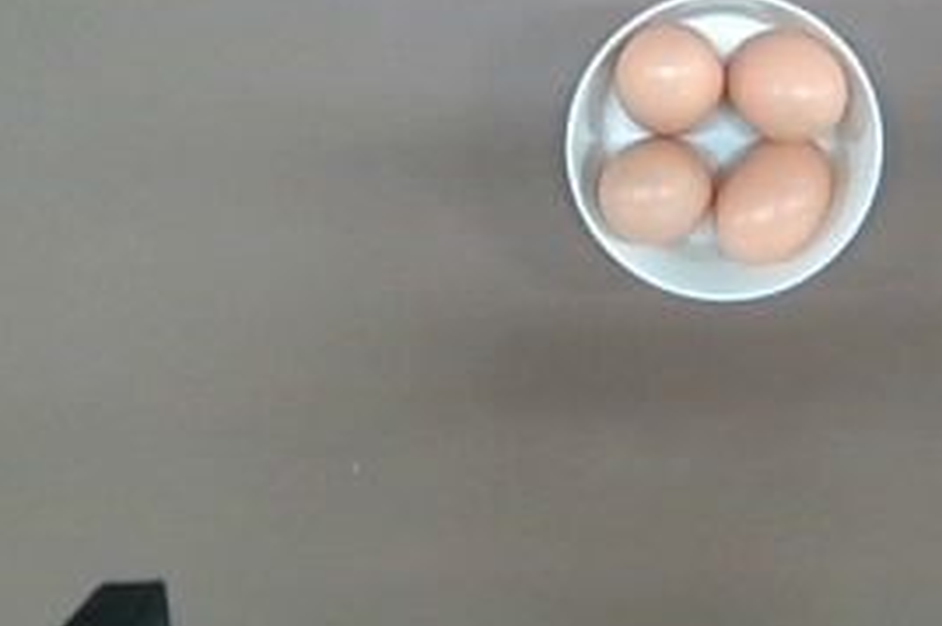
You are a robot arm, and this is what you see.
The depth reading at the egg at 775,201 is 20.4 in.
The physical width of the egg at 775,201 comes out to 1.8 in.
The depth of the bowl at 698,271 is 20.9 in.
